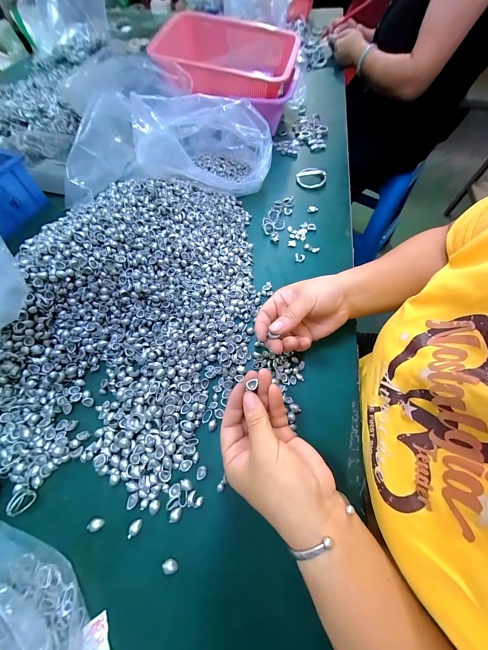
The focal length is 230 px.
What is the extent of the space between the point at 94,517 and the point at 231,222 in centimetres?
42.7

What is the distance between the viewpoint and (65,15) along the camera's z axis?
778 millimetres

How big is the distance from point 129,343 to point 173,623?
269mm

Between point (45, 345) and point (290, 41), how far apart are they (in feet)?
2.483

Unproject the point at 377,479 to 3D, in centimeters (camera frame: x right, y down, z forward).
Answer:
(10.8, 12.5, 18.3)

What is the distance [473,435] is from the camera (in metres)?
0.140

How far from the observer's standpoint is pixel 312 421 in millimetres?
255

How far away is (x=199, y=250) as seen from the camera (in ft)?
1.131

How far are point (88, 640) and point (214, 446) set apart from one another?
0.545 ft

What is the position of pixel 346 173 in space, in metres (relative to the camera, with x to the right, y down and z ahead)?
(0.210, -0.312, 0.464)

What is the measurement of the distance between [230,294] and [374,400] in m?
0.218

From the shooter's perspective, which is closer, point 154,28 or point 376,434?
point 376,434

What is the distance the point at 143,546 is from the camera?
0.683ft

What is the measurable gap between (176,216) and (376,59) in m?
0.740

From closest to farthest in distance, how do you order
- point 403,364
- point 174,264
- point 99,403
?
1. point 403,364
2. point 99,403
3. point 174,264

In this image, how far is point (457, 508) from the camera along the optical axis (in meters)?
0.130

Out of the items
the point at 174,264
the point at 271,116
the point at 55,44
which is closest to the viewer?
the point at 174,264

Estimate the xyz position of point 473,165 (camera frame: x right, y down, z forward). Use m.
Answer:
(1.502, -1.048, 1.484)

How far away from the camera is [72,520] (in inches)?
8.61

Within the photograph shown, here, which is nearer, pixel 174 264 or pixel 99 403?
pixel 99 403

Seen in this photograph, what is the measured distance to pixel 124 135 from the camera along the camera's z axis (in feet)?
1.570

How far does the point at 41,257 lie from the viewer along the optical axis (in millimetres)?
288

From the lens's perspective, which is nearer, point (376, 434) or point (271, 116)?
point (376, 434)
